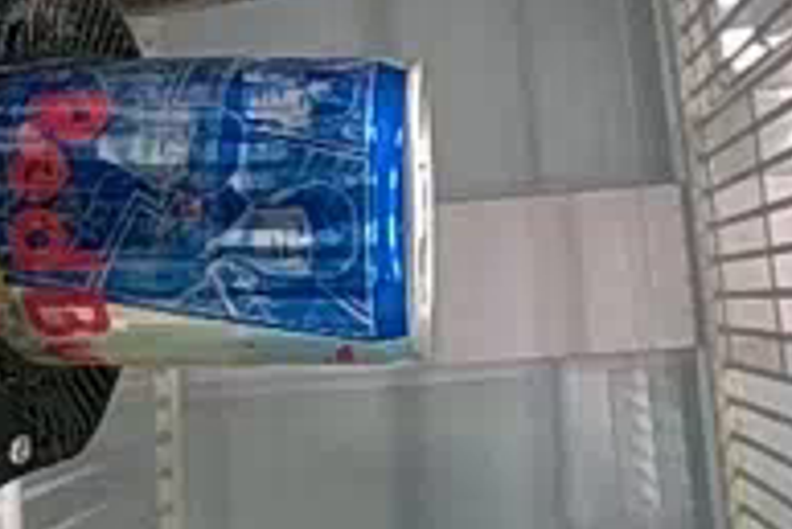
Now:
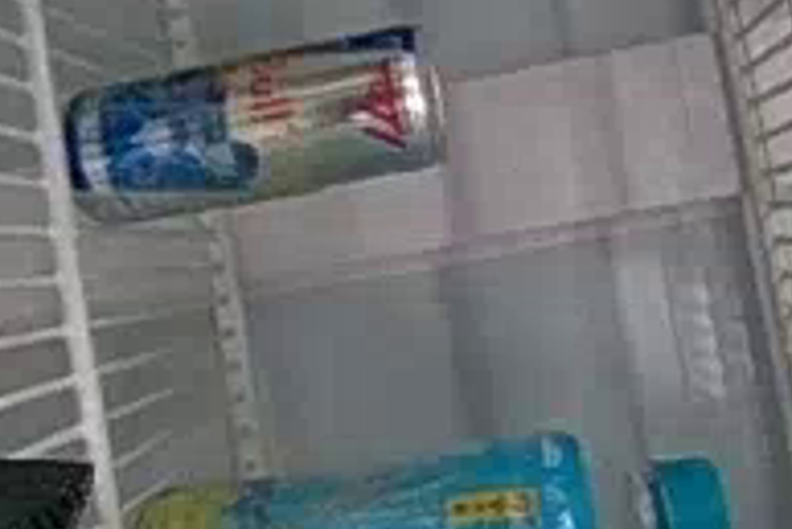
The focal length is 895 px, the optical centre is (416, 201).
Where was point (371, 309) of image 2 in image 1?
[314, 425]
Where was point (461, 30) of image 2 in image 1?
[434, 152]
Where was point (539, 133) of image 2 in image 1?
[501, 265]
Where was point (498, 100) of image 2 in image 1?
[464, 227]
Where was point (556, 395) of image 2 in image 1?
out of view
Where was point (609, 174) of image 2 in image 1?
[567, 313]
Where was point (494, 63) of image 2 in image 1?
[463, 188]
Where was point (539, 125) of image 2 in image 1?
[502, 257]
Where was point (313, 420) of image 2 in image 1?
out of view
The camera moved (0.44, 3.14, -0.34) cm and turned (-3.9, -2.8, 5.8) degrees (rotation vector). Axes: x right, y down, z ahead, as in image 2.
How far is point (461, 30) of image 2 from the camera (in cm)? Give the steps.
In image 1: (434, 152)
Lens distortion: small
With the camera's turn undone = (434, 152) rotated by (3.9, 2.8, -5.8) degrees = (470, 87)
Shift in y = 87 - 30 = 57 px
Pixels from centre = 87 - 201 = -114 px
Depth = (focal length × move down - pixels from centre × move ahead) / shift = (895 × 3.14 - (-114) × (-0.34)) / 57 = (2810.3 - 38.76) / 57 = 2771.54 / 57 = 48.6 cm
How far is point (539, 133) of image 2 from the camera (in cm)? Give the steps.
In image 1: (501, 265)
Lens distortion: small
With the camera's turn undone = (501, 265) rotated by (3.9, 2.8, -5.8) degrees = (548, 193)
Shift in y = 193 - 133 = 60 px
Pixels from centre = 193 - 201 = -8 px
Depth = (focal length × move down - pixels from centre × move ahead) / shift = (895 × 3.14 - (-8) × (-0.34)) / 60 = (2810.3 - 2.72) / 60 = 2807.58 / 60 = 46.8 cm
